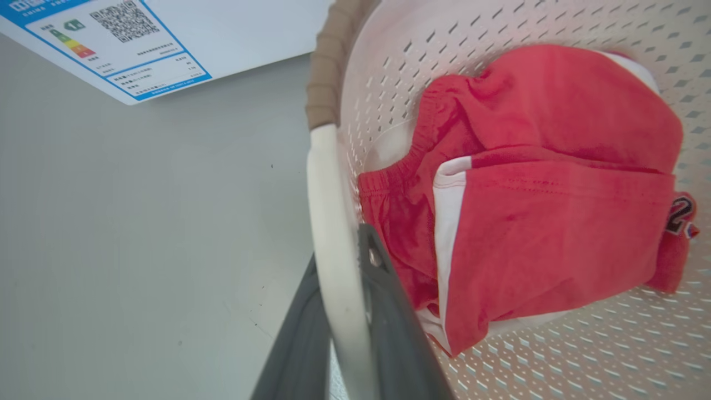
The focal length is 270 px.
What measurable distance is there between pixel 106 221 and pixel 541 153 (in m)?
0.334

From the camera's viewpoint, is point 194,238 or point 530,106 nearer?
point 530,106

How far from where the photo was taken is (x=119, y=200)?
0.756 ft

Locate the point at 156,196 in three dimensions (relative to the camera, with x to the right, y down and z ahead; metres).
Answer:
(-0.170, 0.005, 0.230)

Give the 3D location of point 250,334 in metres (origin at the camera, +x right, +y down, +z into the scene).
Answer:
(-0.086, 0.121, 0.225)

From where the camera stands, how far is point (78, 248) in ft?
0.759

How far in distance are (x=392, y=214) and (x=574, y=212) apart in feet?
0.335

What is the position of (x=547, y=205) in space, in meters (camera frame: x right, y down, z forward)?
(0.104, 0.008, 0.141)

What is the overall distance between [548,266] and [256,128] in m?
0.226

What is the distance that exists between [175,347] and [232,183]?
14.9 centimetres

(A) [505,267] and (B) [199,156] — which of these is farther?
(B) [199,156]

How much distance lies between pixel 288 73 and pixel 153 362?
0.897 feet

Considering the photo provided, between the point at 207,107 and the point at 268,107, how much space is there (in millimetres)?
51

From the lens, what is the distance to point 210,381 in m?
0.215

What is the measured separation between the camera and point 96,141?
23.0cm

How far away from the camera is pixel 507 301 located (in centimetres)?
14.8

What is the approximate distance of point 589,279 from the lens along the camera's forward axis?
148mm

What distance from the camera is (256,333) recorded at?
0.739ft

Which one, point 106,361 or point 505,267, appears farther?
point 106,361

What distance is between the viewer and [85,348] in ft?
0.751

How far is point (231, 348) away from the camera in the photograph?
0.222 metres
